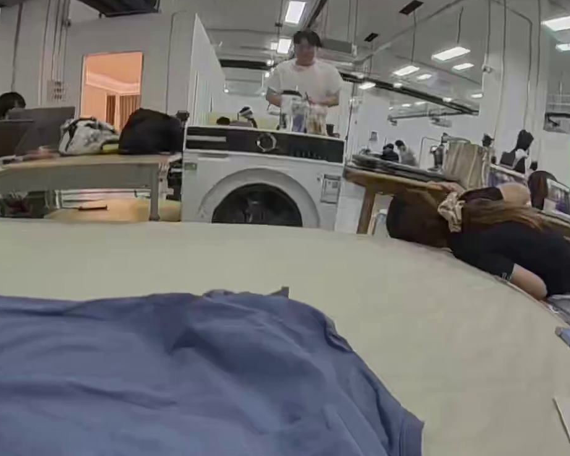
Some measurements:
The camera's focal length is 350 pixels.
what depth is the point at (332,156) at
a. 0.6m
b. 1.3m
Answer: b.
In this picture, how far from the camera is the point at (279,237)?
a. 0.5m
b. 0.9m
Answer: b.
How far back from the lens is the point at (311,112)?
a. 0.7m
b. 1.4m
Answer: b.
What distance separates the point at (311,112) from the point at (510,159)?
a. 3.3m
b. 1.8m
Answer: a.
